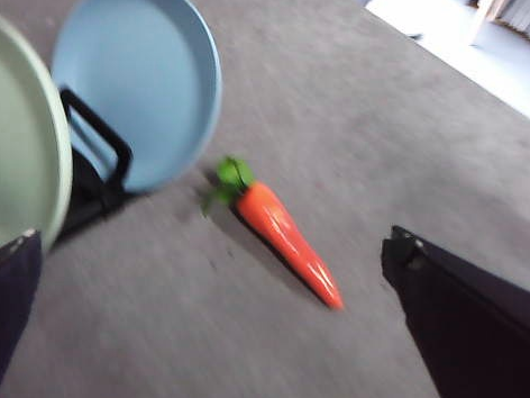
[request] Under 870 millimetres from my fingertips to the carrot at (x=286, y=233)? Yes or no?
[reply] Yes.
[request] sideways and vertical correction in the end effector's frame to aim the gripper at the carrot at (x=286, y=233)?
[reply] Right 71 millimetres, then down 192 millimetres.
